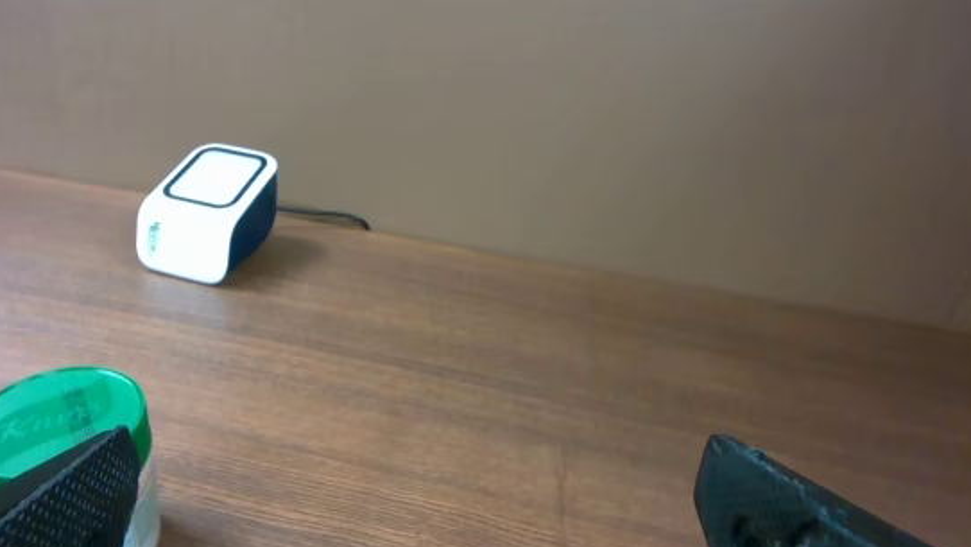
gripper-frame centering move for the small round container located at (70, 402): left by 14.3 cm; down by 8.5 cm
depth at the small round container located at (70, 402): 23.7 cm
